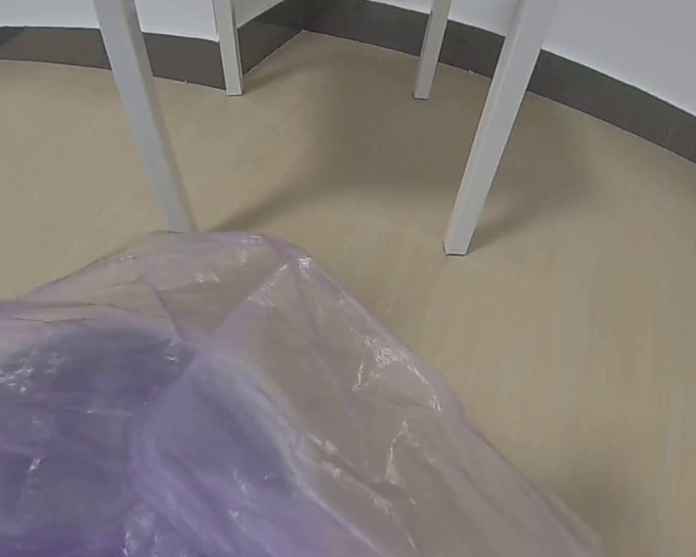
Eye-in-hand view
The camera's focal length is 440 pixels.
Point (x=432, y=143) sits 27.8 inches from the camera.
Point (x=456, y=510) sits 14.2 inches from the camera.
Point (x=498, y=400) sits 17.4 inches from the camera.
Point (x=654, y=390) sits 17.7 inches from the camera.
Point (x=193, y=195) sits 24.6 inches from the camera.
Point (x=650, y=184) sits 27.4 inches from the camera.
